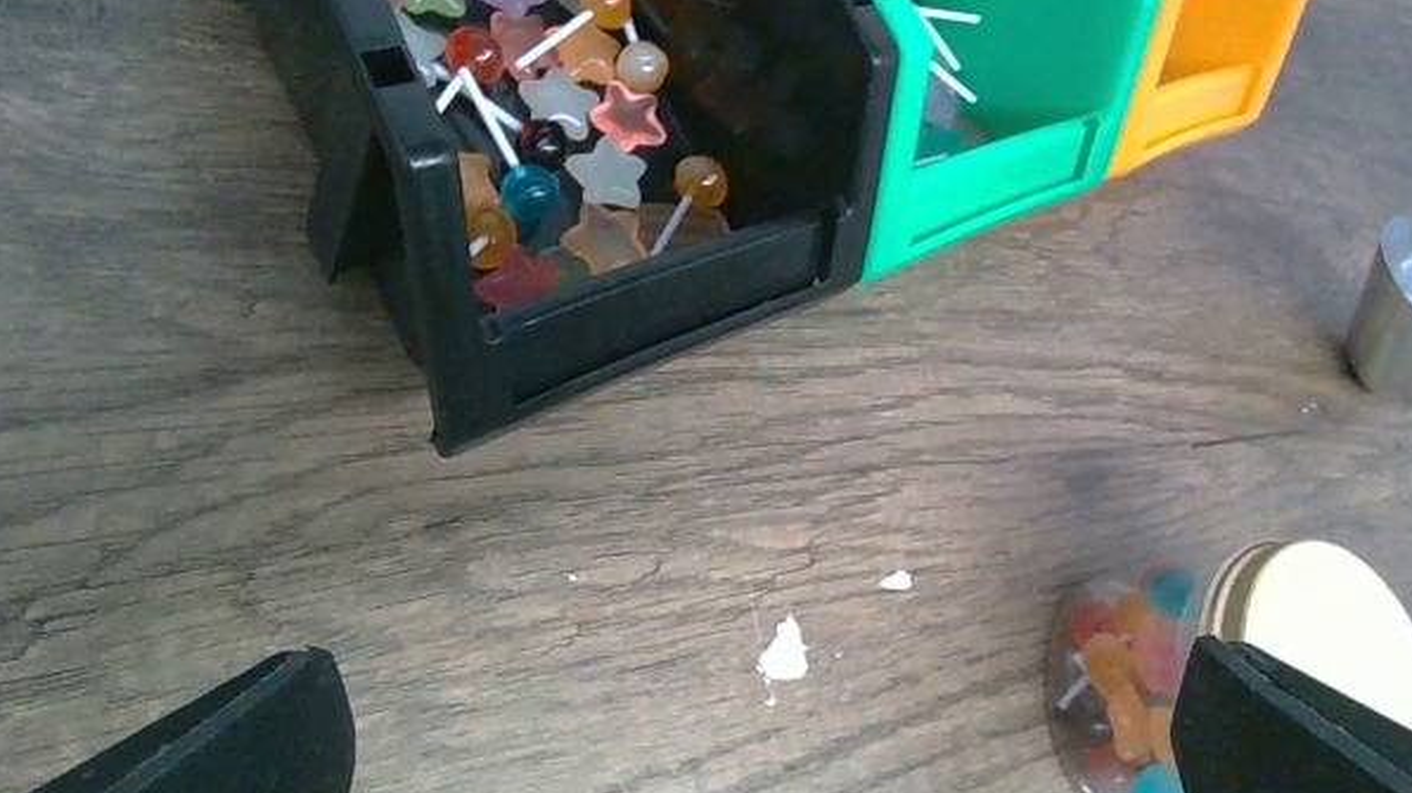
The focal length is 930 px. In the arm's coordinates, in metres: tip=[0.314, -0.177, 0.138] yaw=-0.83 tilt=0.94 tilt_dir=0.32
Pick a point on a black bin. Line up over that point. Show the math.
Black bin: at (792, 60)
Where the gripper would land: (476, 731)
Gap right in the picture ~ 0.047 m
Gap up in the picture ~ 0.155 m
Picture right, in the arm's axes = (cos(yaw), sin(yaw)) = (cos(-0.83), sin(-0.83)) = (0.675, -0.738)
Picture up, in the arm's axes = (-sin(yaw), cos(yaw)) = (0.738, 0.675)
Move = gap right * picture right + gap up * picture up = 0.047 * (0.675, -0.738) + 0.155 * (0.738, 0.675) = (0.146, 0.070) m
New position = tip + move = (0.314, -0.177) + (0.146, 0.070) = (0.460, -0.107) m
Distance to move = sqrt(0.146**2 + 0.070**2) = 0.162 m
Lined up before the move (within 0.02 m)? 0.162 >= 0.02, so no
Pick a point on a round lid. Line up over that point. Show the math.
Round lid: at (1304, 600)
Where the gripper would land: (476, 731)
Gap right in the picture ~ 0.193 m
Gap up in the picture ~ 0.031 m
Picture right, in the arm's axes = (cos(yaw), sin(yaw)) = (cos(-0.83), sin(-0.83)) = (0.675, -0.738)
Picture up, in the arm's axes = (-sin(yaw), cos(yaw)) = (0.738, 0.675)
Move = gap right * picture right + gap up * picture up = 0.193 * (0.675, -0.738) + 0.031 * (0.738, 0.675) = (0.153, -0.122) m
New position = tip + move = (0.314, -0.177) + (0.153, -0.122) = (0.467, -0.299) m
Distance to move = sqrt(0.153**2 + (-0.122)**2) = 0.196 m
Lined up before the move (within 0.02 m)? 0.196 >= 0.02, so no
